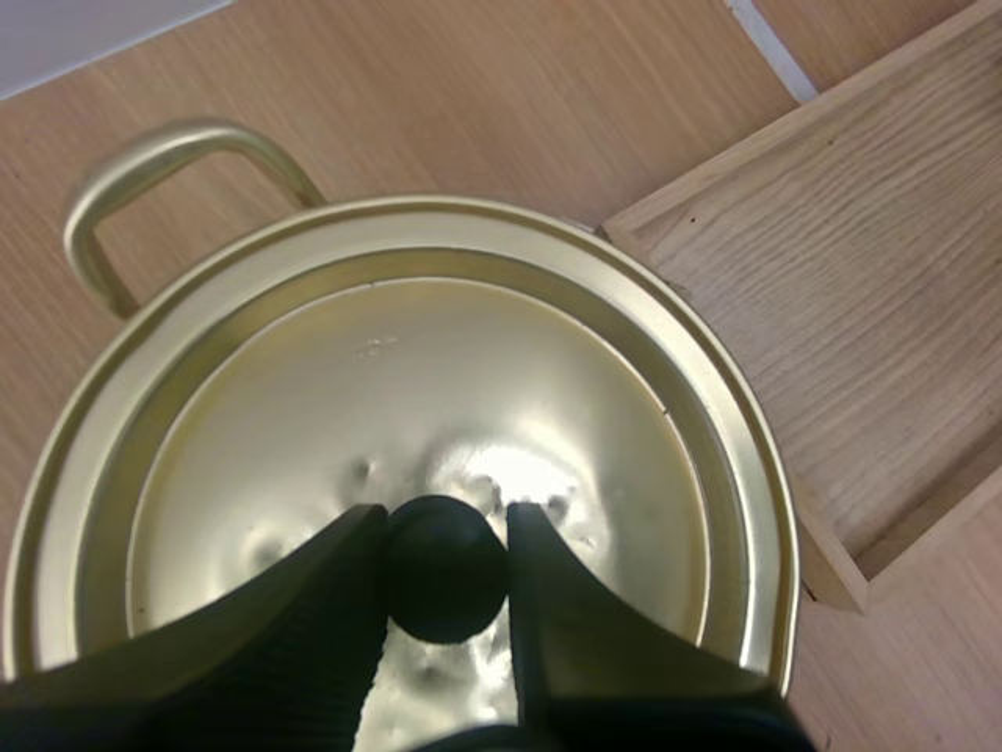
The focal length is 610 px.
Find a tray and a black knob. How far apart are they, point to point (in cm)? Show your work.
Tray: at (877, 300), depth: about 24.2 cm
Black knob: at (445, 571), depth: about 11.4 cm
Gap across the image: about 17.3 cm
Depth gap = 24.2 - 11.4 = 12.8 cm
Straight-line distance = sqrt(gap across the image^2 + depth gap^2) = sqrt(17.3^2 + 12.8^2) = 21.5 cm
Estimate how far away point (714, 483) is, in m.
0.15
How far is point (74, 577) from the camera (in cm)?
12.5
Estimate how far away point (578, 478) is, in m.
0.14
